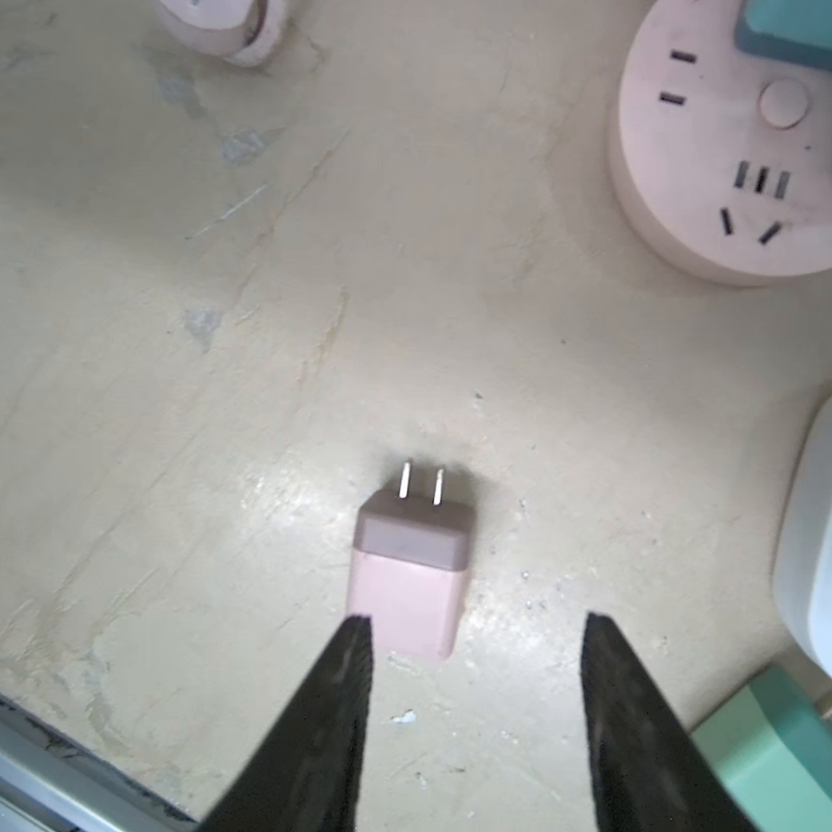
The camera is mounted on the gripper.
How wide is the plug @ (415, 530) from the gripper's point of view?
(A) 66mm (B) 40mm
B
What's the depth to the plug @ (415, 530)?
(A) 185mm (B) 305mm
A
what depth is the green adapter @ (798, 783) at
(A) 362mm (B) 172mm
B
